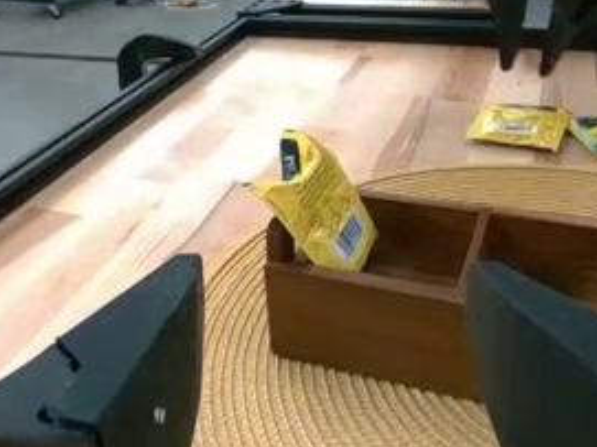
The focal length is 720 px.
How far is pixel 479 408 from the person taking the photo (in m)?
0.284

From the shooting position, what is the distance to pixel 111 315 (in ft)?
0.271

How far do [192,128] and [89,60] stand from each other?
298.4cm

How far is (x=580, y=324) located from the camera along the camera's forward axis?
8.5cm

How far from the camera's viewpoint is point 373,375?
1.024 ft

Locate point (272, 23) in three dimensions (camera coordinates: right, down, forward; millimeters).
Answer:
(-29, -215, 751)

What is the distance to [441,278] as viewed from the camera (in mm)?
359

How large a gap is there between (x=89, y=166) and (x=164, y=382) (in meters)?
0.452

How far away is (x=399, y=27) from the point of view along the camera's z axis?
2.333 ft

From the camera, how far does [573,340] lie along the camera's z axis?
0.266 feet

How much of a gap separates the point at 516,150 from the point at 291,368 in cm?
26.9

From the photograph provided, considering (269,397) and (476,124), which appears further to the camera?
(476,124)

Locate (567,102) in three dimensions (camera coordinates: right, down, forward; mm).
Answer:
(214, -97, 567)

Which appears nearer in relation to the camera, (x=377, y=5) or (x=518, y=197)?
(x=518, y=197)

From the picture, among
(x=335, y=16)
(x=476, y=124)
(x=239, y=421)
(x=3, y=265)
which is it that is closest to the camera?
(x=239, y=421)

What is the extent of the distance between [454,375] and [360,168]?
21.2 cm

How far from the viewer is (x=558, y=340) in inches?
3.23

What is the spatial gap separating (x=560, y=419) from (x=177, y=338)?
0.044 metres

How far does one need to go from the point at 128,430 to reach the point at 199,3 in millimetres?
4088

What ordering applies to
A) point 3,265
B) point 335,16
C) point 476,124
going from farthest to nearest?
1. point 335,16
2. point 476,124
3. point 3,265

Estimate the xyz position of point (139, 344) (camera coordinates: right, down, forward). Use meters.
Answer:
(-0.017, 0.012, 0.075)

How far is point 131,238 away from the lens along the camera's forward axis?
0.415 metres

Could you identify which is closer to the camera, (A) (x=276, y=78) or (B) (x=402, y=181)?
(B) (x=402, y=181)
